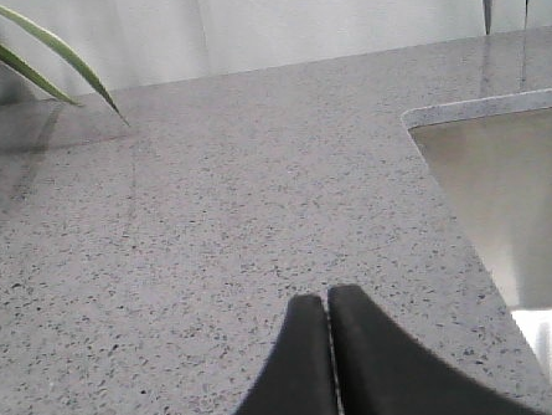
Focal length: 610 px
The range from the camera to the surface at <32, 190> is 420mm.
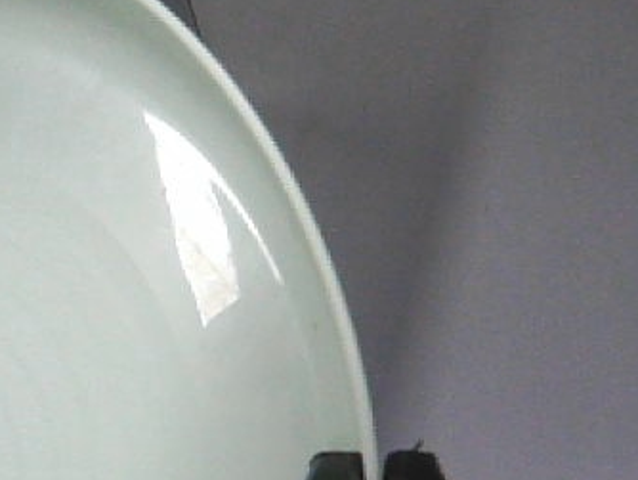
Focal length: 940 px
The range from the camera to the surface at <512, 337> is 1269mm.
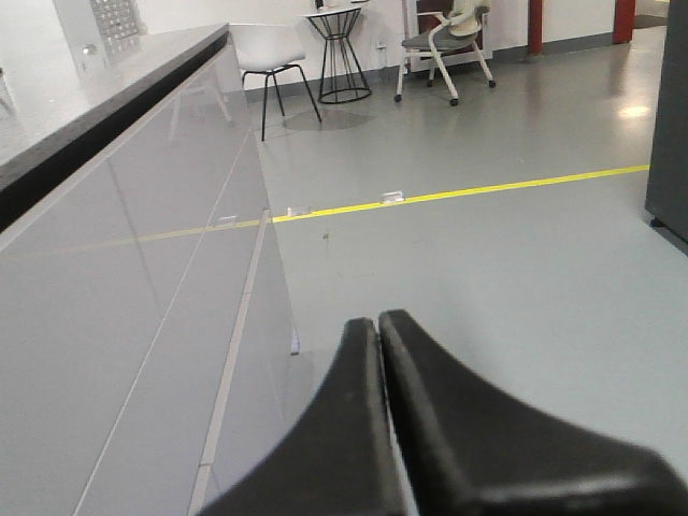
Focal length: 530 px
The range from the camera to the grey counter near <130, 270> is 523mm.
